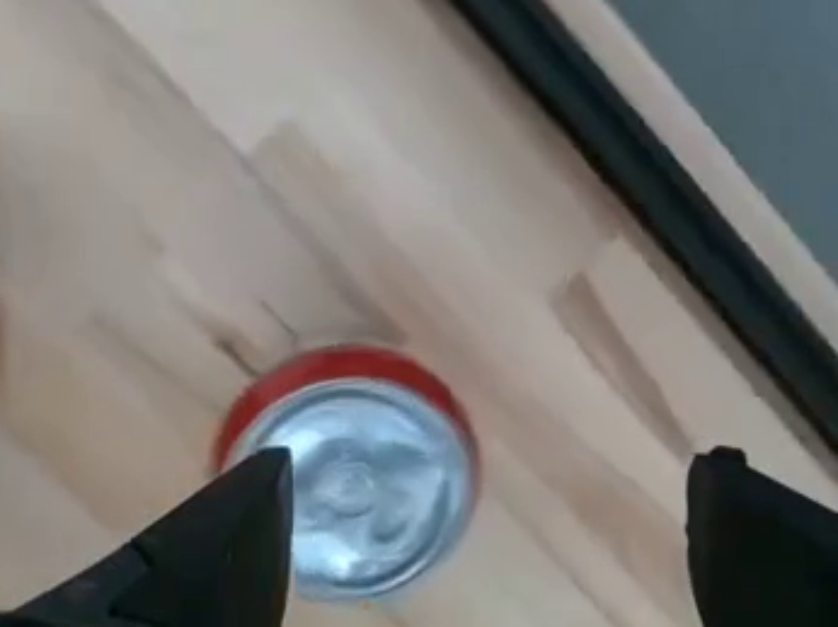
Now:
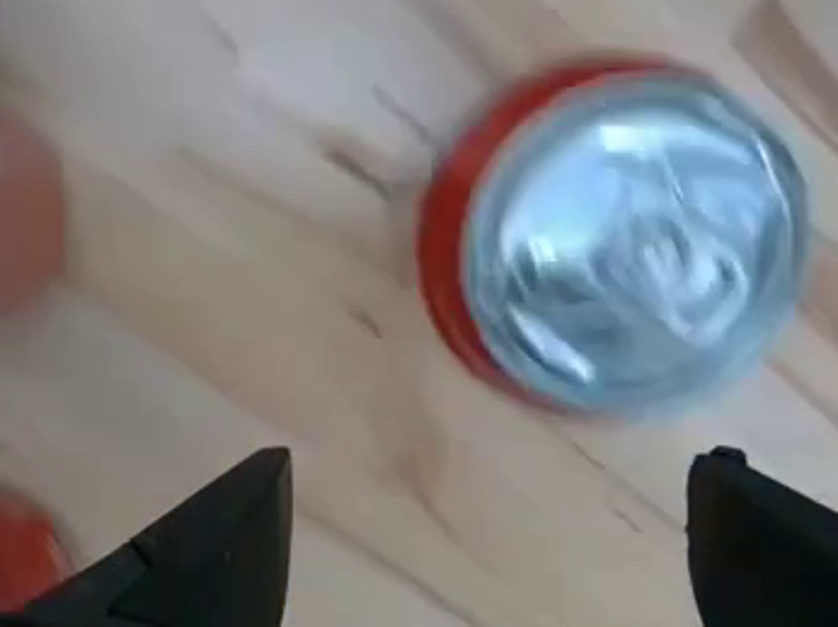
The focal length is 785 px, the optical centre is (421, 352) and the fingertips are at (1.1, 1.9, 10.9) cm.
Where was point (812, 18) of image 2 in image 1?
[611, 296]
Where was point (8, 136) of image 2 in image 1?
out of view
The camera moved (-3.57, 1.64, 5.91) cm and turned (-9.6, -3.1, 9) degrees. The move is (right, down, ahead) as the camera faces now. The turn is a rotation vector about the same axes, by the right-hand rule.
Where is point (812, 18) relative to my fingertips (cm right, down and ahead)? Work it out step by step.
Same point in image 1: (611, 296)
Lens distortion: small
Corrected for the turn = (611, 296) rotated by (9.6, 3.1, -9) degrees = (641, 125)
Shift in x = 641 - 812 = -171 px
Pixels from centre = 641 - 421 = 220 px
Depth = (focal length * move right - pixels from centre * move ahead) / shift = (785 * (-3.57) - 220 * 5.91) / (-171) = (-2802.45 - 1300.2) / (-171) = -4102.65 / (-171) = 24.0 cm
Right of the camera ≈ 12.1 cm
Down from the camera ≈ -10.3 cm
From the fingertips = (right, down, depth) - fingertips = (12.1, -10.3, 24.0) - (1.1, 1.9, 10.9) = (11.0, -12.2, 13.1) cm
Between the fingers? no
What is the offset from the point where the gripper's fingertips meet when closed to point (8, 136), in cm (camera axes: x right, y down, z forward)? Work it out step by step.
Same point in image 1: out of view, so can't triangulate
Depth by eye ≈ 20.4 cm
Right of the camera ≈ -10.9 cm
Down from the camera ≈ -5.7 cm
From the fingertips = (right, down, depth) - fingertips = (-10.9, -5.7, 20.4) - (1.1, 1.9, 10.9) = (-12.0, -7.6, 9.5) cm
Between the fingers? no
